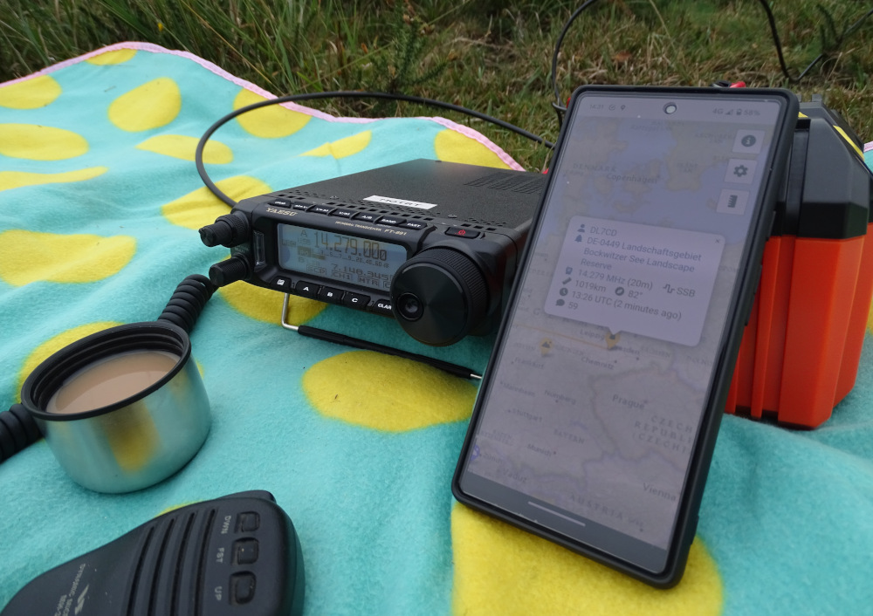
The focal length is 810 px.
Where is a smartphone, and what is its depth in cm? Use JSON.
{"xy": [627, 320], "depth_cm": 29.6}
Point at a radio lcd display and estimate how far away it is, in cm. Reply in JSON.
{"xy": [339, 256], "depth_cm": 37.5}
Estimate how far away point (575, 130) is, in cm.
32.6
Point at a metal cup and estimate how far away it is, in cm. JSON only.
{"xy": [129, 420], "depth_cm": 30.2}
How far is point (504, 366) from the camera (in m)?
0.313
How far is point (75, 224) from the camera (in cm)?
51.9
